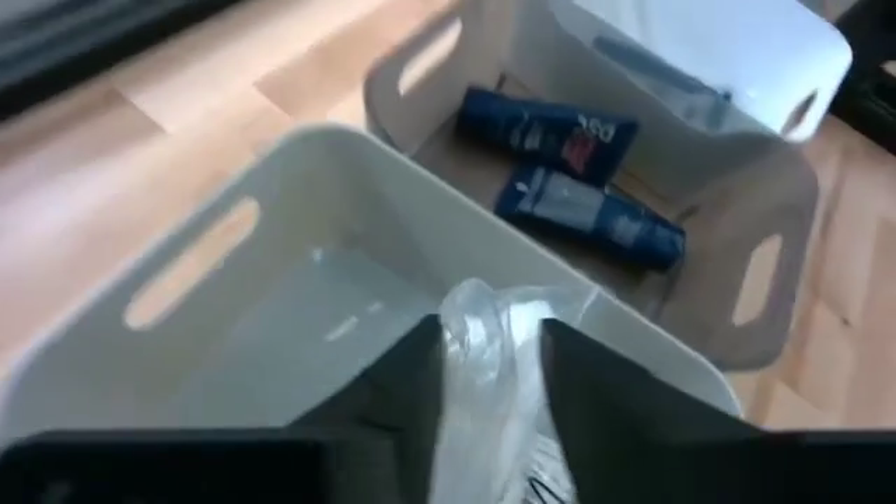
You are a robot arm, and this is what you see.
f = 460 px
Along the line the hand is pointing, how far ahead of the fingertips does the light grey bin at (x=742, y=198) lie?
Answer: 0.154 m forward.
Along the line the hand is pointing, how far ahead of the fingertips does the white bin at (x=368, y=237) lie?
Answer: 0.118 m forward.
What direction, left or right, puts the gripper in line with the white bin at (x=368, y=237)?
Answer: Hmm, left.
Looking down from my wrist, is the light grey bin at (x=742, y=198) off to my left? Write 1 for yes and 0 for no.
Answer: 0
